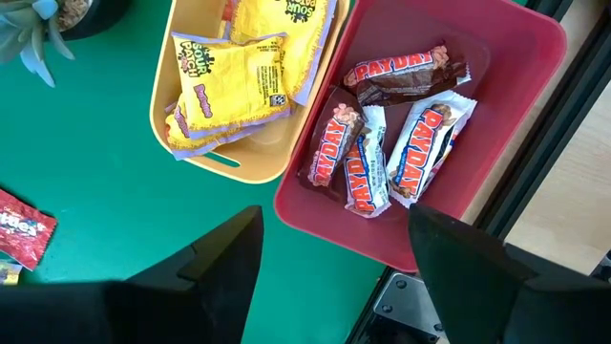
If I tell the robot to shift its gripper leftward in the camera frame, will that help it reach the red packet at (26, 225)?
yes
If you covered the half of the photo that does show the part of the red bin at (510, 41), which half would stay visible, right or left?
left
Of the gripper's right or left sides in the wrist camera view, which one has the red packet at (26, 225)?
left
